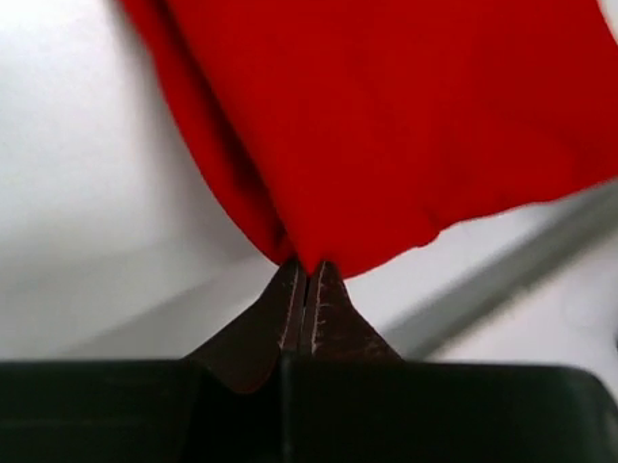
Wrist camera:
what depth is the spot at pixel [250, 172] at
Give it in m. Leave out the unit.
0.187
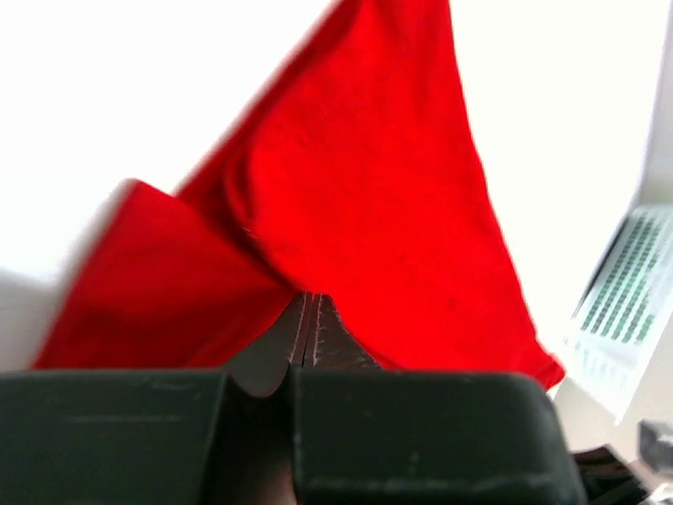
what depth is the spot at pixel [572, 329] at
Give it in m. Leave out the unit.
0.628
